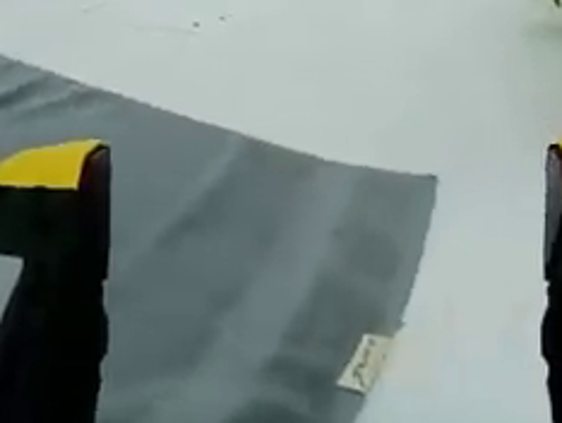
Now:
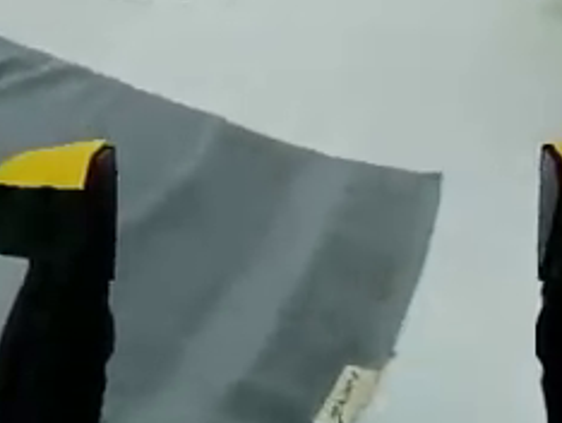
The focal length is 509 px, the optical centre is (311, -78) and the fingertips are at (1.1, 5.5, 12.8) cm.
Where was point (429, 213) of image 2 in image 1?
[426, 211]
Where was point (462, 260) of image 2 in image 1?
[458, 254]
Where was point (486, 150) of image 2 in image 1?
[474, 154]
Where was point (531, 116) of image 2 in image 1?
[513, 125]
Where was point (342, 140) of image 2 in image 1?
[344, 148]
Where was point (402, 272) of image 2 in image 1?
[404, 260]
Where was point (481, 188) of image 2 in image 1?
[474, 188]
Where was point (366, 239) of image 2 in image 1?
[372, 233]
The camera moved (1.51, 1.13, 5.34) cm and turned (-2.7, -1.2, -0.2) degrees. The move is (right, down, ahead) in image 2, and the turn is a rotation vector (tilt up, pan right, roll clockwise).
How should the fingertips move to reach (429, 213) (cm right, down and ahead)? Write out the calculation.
Match in image 1: (426, 211)
Lens distortion: too large to triangulate
Estimated depth ≈ 27.0 cm
Right of the camera ≈ 7.2 cm
Down from the camera ≈ 17.9 cm
Offset = (right, down, depth) - fingertips = (7.2, 17.9, 27.0) - (1.1, 5.5, 12.8) = (6.1, 12.4, 14.2) cm
Between the fingers? no
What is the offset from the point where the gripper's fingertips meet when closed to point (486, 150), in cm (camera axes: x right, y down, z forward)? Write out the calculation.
Match in image 1: (474, 154)
Lens distortion: too large to triangulate
Estimated depth ≈ 31.0 cm
Right of the camera ≈ 12.0 cm
Down from the camera ≈ 15.6 cm
Offset = (right, down, depth) - fingertips = (12.0, 15.6, 31.0) - (1.1, 5.5, 12.8) = (10.9, 10.1, 18.2) cm
Between the fingers? no
